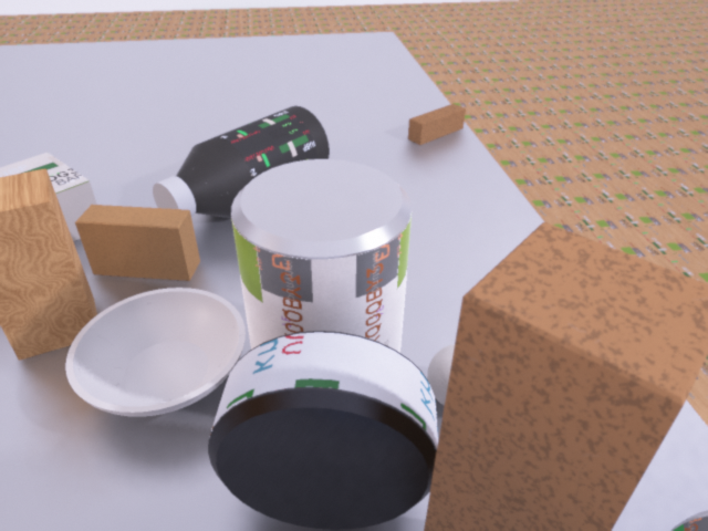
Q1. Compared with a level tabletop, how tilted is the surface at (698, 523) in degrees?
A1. Approx. 56°.

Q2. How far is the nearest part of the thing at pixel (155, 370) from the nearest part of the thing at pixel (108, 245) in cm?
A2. Approx. 3.7 cm.

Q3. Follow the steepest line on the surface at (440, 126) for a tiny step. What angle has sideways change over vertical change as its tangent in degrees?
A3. Approx. 0°.

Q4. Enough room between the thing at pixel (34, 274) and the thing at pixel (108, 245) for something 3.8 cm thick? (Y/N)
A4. N.

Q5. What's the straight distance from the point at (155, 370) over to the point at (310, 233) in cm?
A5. Approx. 13.9 cm.

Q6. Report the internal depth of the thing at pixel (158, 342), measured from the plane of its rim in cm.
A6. Approx. 2.0 cm.

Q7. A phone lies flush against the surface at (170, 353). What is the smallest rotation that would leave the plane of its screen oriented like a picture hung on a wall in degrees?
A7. Approx. 90°.

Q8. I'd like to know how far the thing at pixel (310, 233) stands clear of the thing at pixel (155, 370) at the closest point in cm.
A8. Approx. 0.4 cm.

